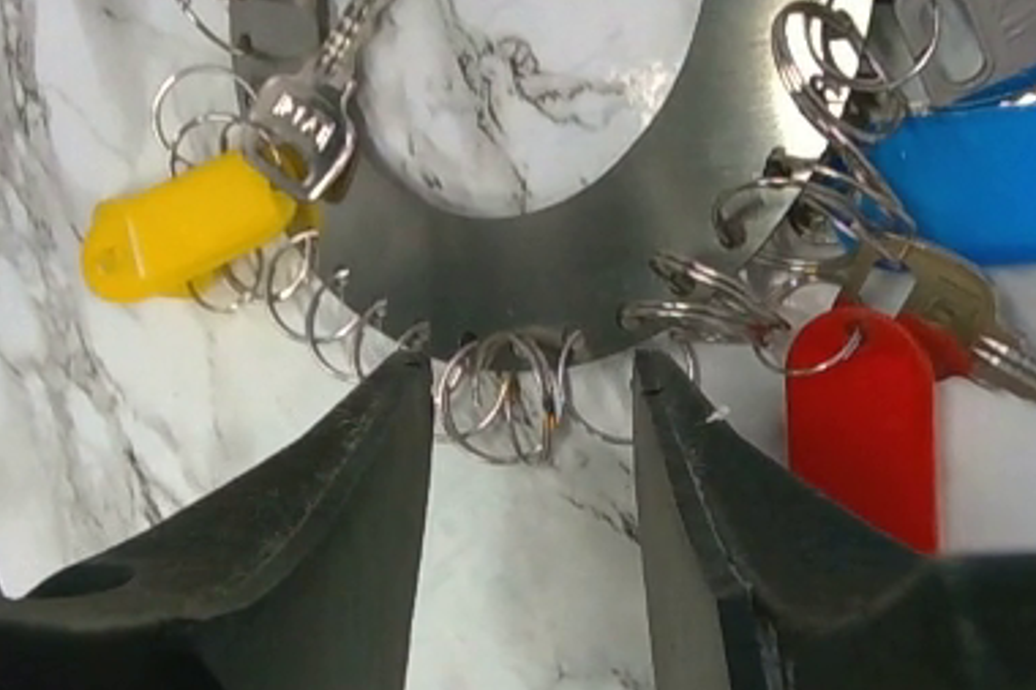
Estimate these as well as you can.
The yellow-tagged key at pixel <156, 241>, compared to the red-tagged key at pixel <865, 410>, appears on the left side in the image.
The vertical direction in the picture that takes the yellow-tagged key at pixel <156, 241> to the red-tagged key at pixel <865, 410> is down.
